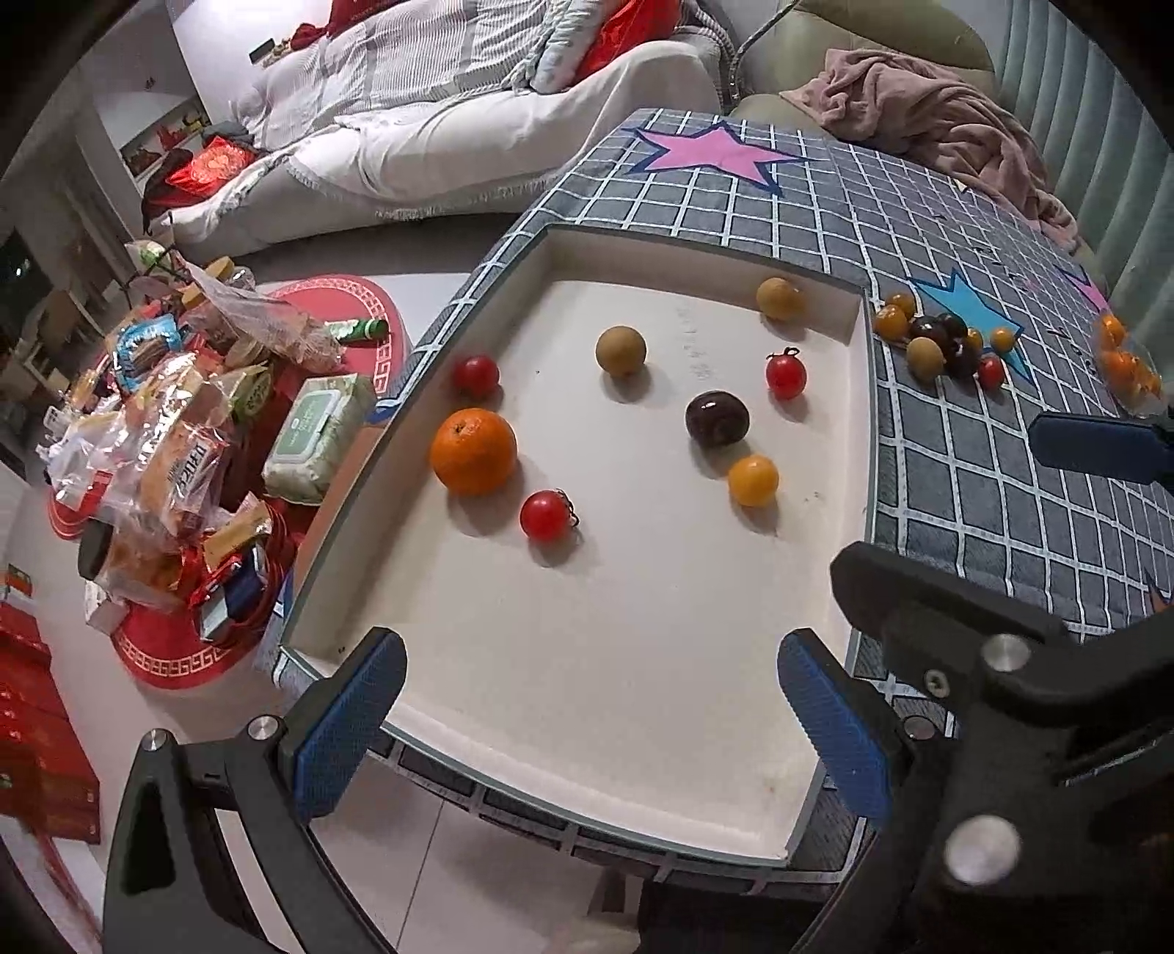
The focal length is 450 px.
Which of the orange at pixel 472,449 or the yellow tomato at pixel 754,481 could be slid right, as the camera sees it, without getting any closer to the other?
The yellow tomato.
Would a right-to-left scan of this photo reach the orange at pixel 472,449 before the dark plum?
No.
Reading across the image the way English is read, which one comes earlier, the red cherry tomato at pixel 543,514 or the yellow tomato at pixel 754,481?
The red cherry tomato.
